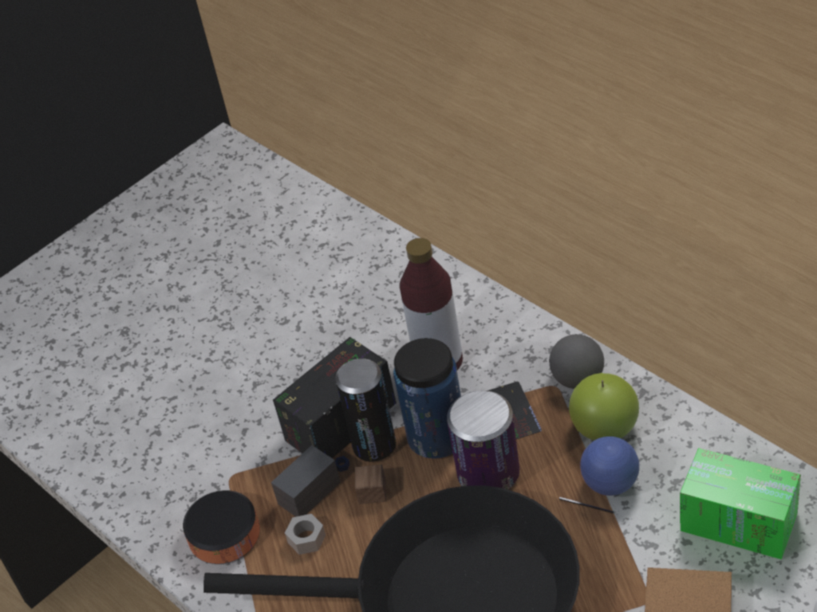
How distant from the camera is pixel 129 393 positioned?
1.96 m

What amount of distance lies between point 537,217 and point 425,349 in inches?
51.02

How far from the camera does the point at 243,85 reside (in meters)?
3.42

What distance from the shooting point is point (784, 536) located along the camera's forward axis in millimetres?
1634

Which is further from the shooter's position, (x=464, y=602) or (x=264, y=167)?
(x=264, y=167)

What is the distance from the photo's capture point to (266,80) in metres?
3.43

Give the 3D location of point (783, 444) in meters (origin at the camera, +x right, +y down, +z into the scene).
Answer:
(0.624, 0.230, 2.538)

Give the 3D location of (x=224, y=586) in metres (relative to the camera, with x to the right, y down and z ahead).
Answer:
(-0.198, 0.303, 1.646)

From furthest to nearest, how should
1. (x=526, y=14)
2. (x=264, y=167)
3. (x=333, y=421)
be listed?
1. (x=526, y=14)
2. (x=264, y=167)
3. (x=333, y=421)

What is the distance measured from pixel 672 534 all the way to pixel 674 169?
146.4cm

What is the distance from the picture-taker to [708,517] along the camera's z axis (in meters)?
1.66

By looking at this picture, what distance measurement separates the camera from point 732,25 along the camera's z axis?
131.46 inches

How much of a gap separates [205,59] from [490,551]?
912 millimetres

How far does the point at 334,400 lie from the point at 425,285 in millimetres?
172

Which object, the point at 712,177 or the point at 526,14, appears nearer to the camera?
the point at 712,177

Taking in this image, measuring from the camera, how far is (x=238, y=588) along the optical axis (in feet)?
5.40

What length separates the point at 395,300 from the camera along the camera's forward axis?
2008 millimetres

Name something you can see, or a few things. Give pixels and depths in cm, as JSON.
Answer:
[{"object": "block", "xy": [305, 482], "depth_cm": 176.1}, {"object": "can", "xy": [483, 440], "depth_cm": 168.8}]
